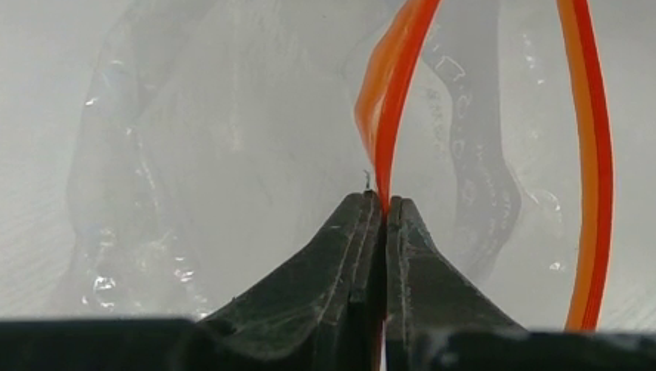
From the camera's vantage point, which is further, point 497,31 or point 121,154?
point 497,31

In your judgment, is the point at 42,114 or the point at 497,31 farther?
the point at 497,31

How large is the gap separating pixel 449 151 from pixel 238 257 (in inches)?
5.69

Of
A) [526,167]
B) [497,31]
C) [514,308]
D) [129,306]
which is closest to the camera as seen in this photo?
[129,306]

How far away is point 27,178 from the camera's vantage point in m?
0.365

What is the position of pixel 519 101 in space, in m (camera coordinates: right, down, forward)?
(0.131, -0.057, 0.423)

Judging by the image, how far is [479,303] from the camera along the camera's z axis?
0.085 metres

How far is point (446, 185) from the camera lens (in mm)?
387

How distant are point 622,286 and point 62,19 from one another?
14.99 inches

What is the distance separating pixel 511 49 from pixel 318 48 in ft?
0.469

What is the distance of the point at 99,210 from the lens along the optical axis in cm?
35.4

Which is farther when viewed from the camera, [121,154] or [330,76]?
[330,76]

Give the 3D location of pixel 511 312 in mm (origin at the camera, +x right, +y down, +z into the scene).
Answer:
(107, 73, 367)

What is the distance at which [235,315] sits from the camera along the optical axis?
3.30 inches

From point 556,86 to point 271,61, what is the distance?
19.9 cm

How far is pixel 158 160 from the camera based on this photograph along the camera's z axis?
35.8cm

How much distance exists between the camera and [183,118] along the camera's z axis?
368 mm

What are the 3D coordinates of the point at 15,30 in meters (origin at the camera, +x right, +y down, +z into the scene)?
(-0.185, -0.093, 0.399)

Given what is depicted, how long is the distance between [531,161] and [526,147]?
1.1 centimetres

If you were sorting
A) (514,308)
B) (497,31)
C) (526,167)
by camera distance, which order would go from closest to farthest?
(514,308)
(526,167)
(497,31)

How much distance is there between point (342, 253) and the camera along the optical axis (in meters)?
0.107

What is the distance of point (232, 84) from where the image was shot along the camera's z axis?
379mm

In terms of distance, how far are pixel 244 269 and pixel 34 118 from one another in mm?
150
